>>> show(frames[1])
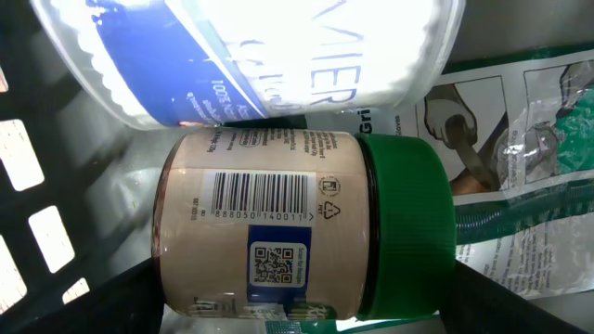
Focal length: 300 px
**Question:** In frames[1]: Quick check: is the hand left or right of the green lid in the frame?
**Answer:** left

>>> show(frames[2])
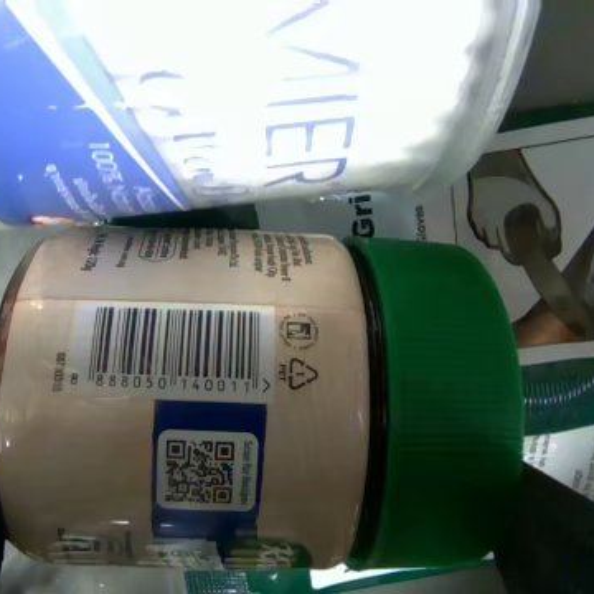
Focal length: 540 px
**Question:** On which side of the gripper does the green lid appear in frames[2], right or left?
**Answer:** right

